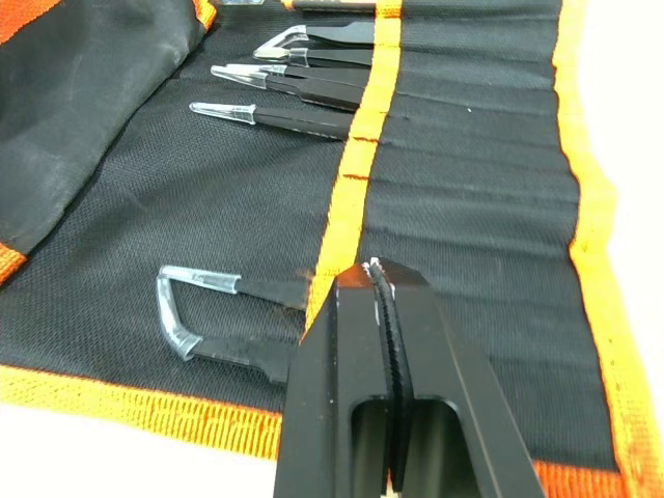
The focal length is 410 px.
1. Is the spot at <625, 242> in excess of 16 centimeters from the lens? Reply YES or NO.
NO
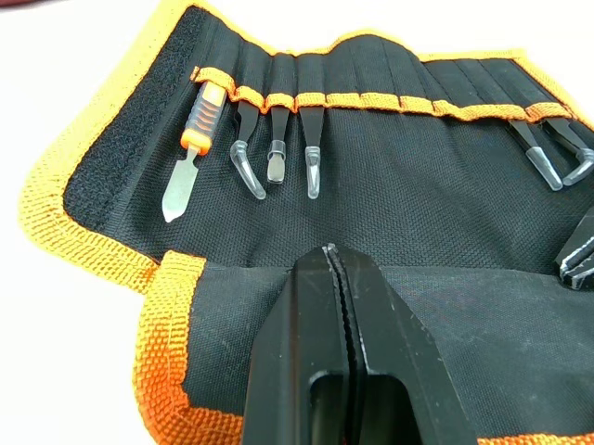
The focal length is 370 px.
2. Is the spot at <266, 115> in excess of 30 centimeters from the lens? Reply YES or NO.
NO
